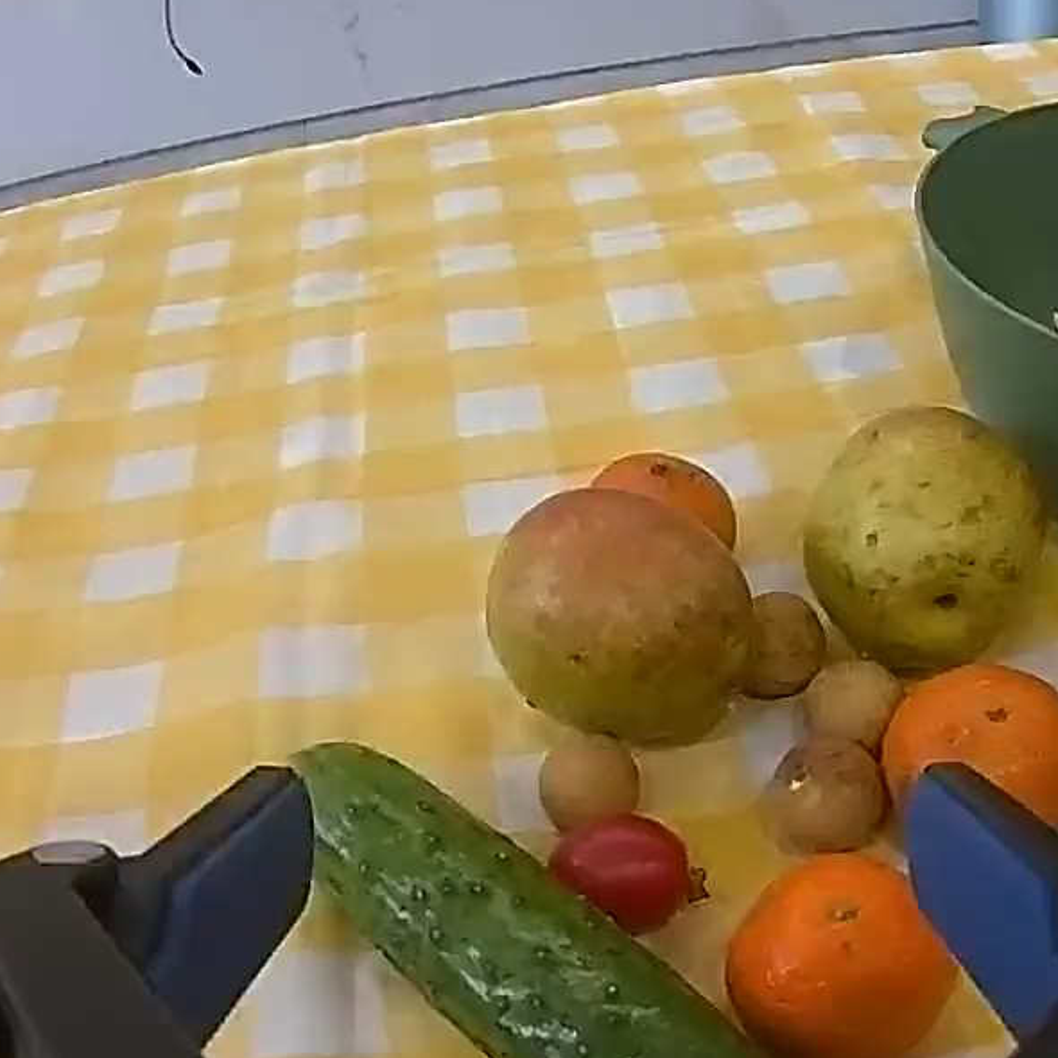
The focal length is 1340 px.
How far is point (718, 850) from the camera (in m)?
0.302
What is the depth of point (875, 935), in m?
0.241
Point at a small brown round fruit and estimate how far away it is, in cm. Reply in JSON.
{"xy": [827, 798], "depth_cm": 28.8}
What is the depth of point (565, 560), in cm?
30.3
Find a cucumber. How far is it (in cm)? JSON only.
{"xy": [517, 962], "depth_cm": 24.2}
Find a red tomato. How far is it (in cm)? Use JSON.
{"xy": [626, 863], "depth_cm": 27.7}
